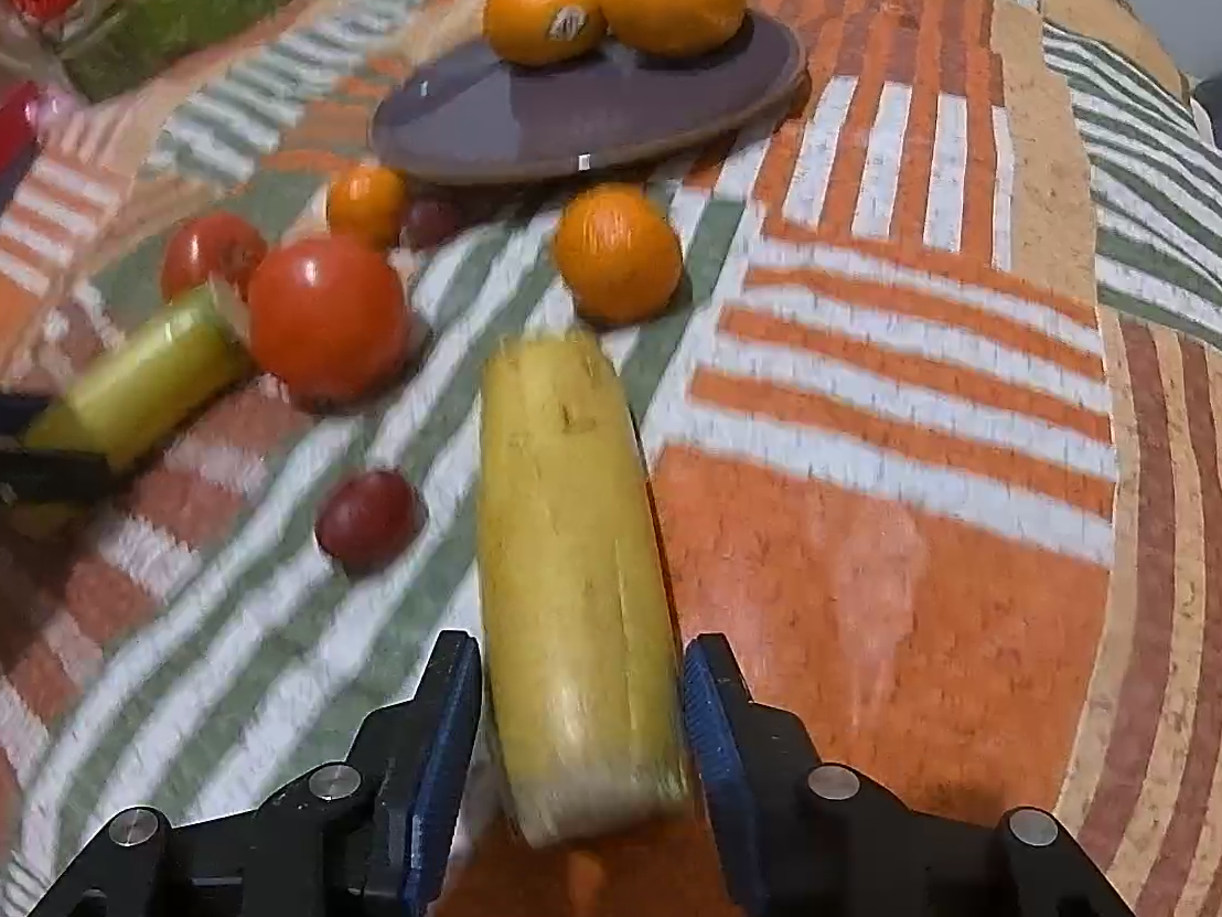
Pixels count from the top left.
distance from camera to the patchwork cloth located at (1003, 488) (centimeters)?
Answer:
13.8 centimeters
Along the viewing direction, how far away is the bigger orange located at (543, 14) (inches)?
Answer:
10.1 inches
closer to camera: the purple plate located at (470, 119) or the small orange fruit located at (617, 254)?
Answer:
the small orange fruit
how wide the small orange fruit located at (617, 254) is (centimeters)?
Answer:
3.2 centimeters
